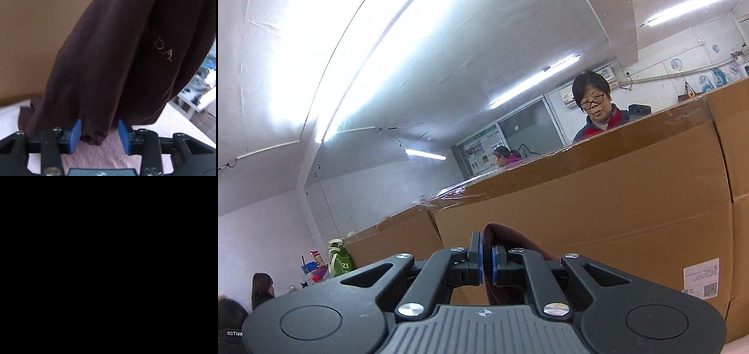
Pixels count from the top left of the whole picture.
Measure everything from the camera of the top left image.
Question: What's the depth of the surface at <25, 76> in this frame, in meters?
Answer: 0.412

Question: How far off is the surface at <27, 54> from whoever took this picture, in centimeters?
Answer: 38.1

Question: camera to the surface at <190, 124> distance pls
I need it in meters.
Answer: 0.493

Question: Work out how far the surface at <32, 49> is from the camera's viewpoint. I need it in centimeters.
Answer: 38.1

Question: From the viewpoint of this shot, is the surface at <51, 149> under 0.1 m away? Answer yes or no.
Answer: Yes

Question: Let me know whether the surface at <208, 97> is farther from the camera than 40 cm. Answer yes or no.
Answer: Yes

